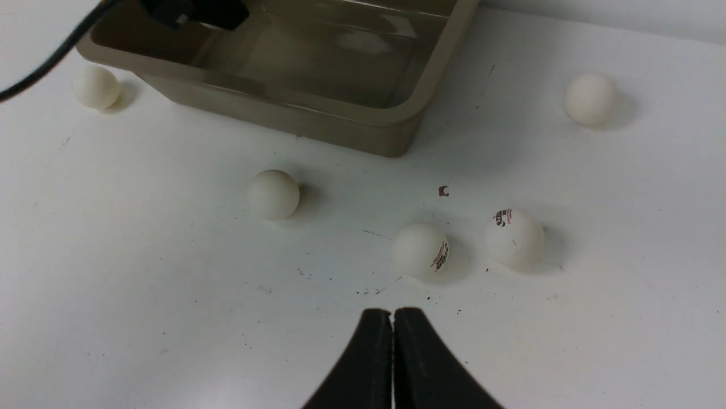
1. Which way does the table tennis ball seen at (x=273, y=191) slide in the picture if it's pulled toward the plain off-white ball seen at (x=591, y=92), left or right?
Right
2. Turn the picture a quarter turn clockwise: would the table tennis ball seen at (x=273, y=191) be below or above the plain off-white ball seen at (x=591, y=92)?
Above
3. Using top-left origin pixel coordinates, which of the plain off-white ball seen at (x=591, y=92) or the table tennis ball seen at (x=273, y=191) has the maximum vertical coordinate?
The table tennis ball
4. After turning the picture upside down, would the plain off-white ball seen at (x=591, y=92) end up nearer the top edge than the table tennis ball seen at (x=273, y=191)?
No
